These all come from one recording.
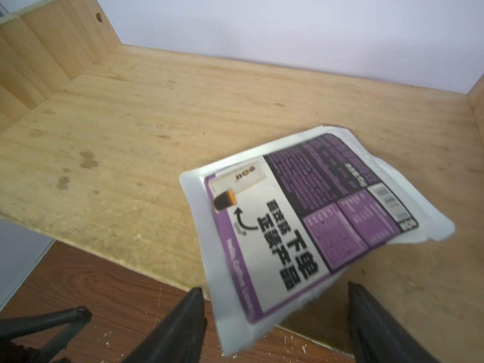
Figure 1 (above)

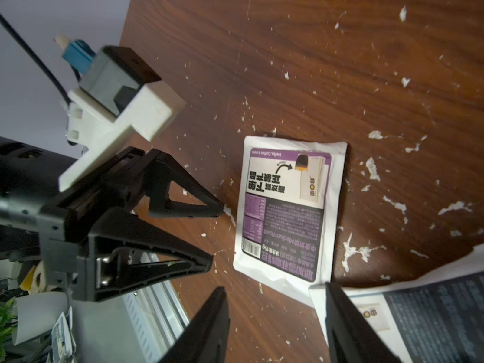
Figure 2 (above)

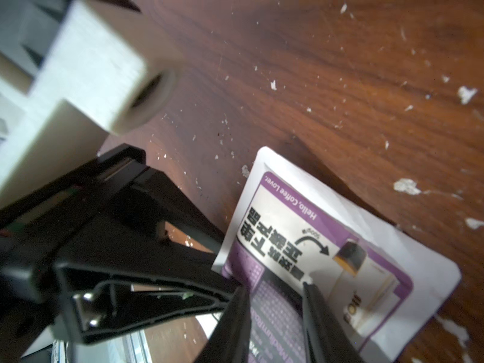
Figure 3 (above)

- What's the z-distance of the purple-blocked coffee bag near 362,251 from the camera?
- 9 cm
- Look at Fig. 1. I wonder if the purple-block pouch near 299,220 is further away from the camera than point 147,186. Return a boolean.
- false
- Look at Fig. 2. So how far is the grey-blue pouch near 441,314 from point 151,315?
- 33 cm
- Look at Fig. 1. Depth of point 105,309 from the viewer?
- 54 cm
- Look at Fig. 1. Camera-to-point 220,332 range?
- 8 cm
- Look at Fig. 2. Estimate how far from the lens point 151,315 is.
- 31 cm
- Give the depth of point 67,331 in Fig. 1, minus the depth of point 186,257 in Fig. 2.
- 5 cm
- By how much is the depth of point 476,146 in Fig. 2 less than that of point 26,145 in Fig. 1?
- 6 cm
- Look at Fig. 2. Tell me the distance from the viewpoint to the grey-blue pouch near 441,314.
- 10 cm
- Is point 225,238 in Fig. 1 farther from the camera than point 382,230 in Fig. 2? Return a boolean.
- false
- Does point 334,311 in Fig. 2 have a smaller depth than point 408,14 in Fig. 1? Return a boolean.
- true
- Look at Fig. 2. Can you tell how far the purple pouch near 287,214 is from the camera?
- 18 cm
